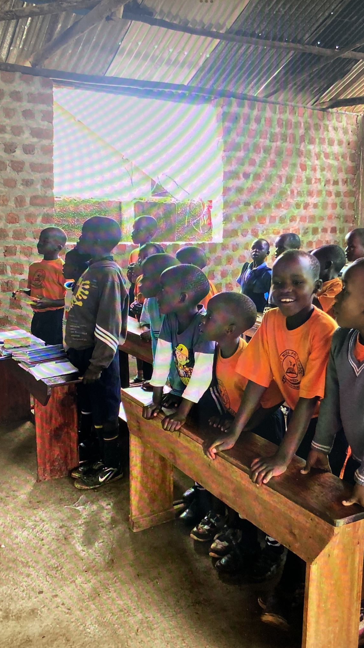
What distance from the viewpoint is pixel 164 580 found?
229 cm

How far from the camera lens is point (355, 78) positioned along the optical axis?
6.81 meters

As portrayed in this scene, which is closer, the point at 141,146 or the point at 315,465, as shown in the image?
the point at 315,465

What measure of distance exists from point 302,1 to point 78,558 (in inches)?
227

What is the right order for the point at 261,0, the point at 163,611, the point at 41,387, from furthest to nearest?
1. the point at 261,0
2. the point at 41,387
3. the point at 163,611

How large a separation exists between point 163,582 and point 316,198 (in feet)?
21.3

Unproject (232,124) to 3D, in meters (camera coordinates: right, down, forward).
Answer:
(0.68, -2.69, 6.63)

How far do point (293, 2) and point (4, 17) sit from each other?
311 cm

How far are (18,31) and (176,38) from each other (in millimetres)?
1710

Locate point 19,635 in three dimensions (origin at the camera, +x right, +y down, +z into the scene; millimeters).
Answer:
(-647, 1240, 1962)

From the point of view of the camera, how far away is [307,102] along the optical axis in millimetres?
7131

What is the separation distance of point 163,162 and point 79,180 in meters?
3.41

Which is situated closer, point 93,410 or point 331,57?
point 93,410

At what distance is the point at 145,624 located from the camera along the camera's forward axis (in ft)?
6.64

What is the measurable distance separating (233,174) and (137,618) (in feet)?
19.0

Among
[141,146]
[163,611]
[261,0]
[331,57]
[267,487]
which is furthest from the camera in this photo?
[141,146]

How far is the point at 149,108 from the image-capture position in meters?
6.46

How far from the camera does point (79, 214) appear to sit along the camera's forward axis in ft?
30.8

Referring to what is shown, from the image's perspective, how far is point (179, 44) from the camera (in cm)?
557

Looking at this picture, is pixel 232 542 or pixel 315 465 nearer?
pixel 315 465

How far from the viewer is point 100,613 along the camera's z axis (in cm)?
209

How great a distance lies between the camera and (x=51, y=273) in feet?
14.5

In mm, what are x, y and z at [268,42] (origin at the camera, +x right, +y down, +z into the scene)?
(984, -3214, 5605)
